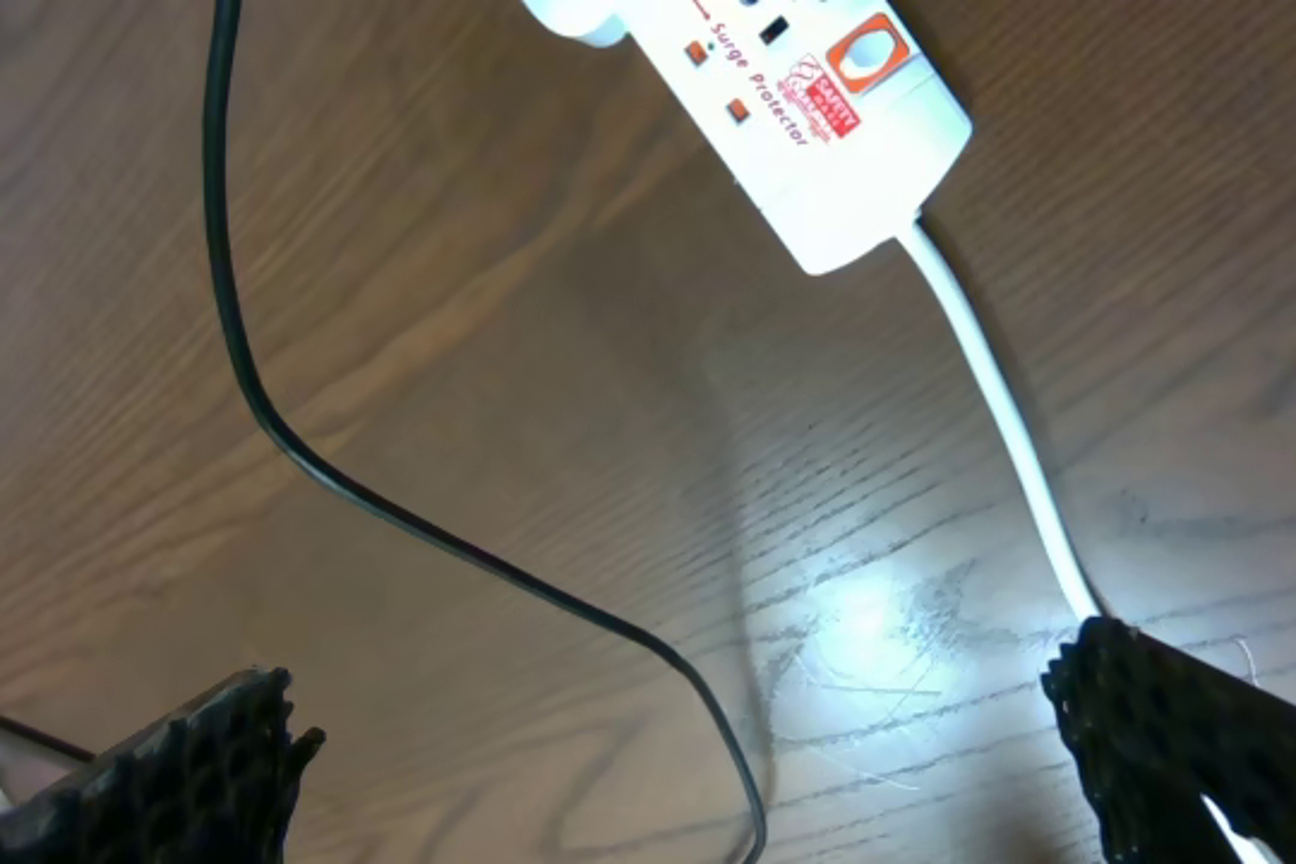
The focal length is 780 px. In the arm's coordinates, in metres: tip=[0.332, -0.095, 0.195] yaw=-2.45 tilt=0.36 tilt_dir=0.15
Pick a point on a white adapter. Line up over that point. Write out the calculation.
White adapter: at (805, 82)
Spot straight below the gripper: (821, 392)
Offset right in the picture ~ -0.008 m
Offset up in the picture ~ 0.102 m
Picture right, in the arm's axes = (cos(yaw), sin(yaw)) = (cos(-2.45), sin(-2.45)) = (-0.770, -0.638)
Picture up, in the arm's axes = (-sin(yaw), cos(yaw)) = (0.638, -0.770)
Move = offset right * picture right + offset up * picture up = -0.008 * (-0.770, -0.638) + 0.102 * (0.638, -0.770) = (0.071, -0.073) m
Target = tip + move = (0.332, -0.095) + (0.071, -0.073) = (0.403, -0.168) m
Length of the move = sqrt(0.071**2 + (-0.073)**2) = 0.102 m
Already lined up (within 0.02 m)? 0.102 >= 0.02, so no
